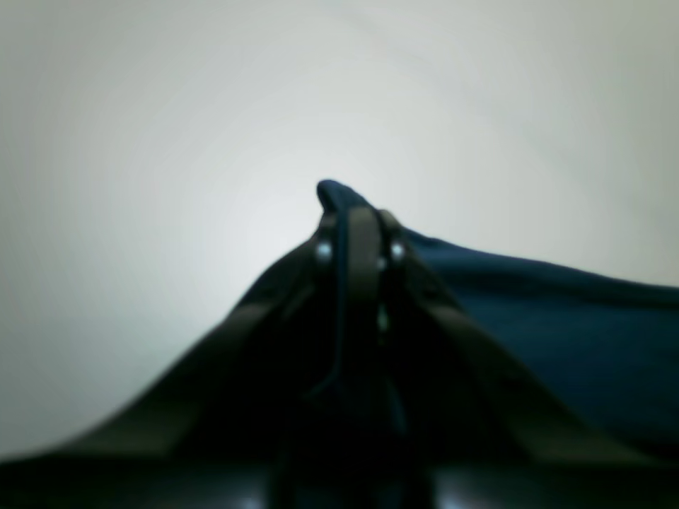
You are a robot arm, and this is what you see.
Between point <392, 78> and point <27, 383>, the object deeper in the scene is point <392, 78>.
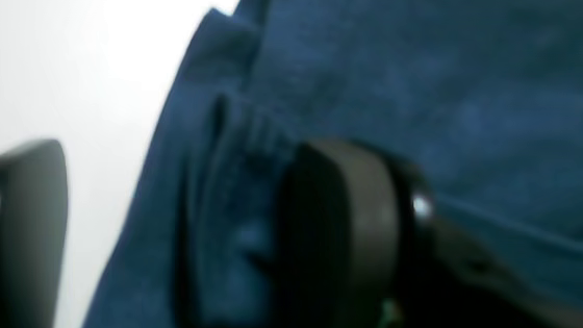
Between point <111, 249> and point <572, 158>, the object deeper in the scene is point <572, 158>.
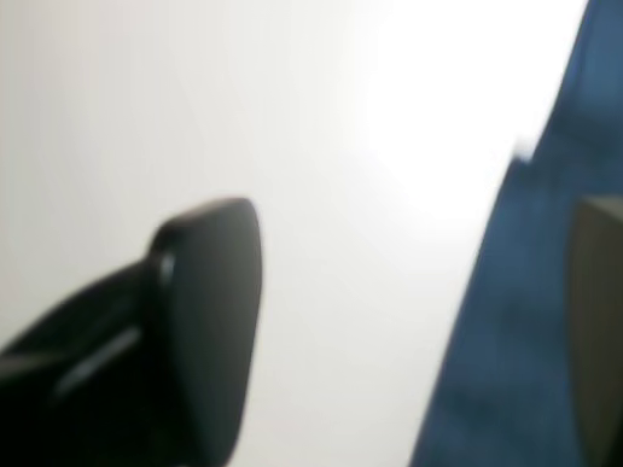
Between point <132, 66> and point <558, 101>, the object deeper in the scene is point <132, 66>.
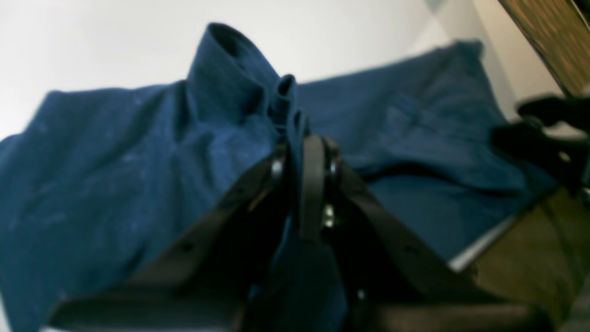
Between point <360, 57> and point <190, 195>, the object deeper in the scene is point <360, 57>.
